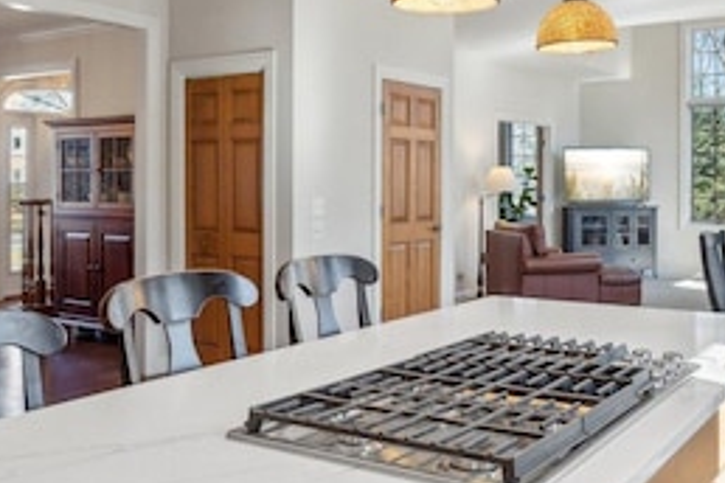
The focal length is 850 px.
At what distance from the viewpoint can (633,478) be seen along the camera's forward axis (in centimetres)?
118

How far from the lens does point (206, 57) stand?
541cm

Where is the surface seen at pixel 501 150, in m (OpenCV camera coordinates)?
(1.67, -1.09, 9.87)

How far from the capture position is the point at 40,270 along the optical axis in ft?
24.9

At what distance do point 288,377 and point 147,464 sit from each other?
21.7 inches

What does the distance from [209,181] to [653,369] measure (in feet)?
13.7

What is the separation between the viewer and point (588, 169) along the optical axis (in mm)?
10778

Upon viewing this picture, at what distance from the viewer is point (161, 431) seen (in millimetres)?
1466

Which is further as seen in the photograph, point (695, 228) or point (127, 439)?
point (695, 228)

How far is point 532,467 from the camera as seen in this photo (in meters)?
1.14

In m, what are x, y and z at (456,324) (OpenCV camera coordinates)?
(0.27, 0.23, 2.40)

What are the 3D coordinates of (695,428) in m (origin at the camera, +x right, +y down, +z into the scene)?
(0.58, 0.32, 1.44)

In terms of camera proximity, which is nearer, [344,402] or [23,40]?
[344,402]

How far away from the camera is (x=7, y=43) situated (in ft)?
26.6

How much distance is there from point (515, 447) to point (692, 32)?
10366 mm

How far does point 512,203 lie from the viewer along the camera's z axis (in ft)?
33.0

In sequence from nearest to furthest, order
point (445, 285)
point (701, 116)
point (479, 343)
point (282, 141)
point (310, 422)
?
point (310, 422) → point (479, 343) → point (282, 141) → point (445, 285) → point (701, 116)

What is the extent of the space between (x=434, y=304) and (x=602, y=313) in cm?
372

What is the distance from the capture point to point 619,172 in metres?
10.7

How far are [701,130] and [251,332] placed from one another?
24.1 ft

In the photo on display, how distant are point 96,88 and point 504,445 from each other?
6854 mm

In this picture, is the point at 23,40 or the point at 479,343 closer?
the point at 479,343

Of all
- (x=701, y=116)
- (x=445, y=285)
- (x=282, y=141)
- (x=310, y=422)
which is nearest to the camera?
(x=310, y=422)
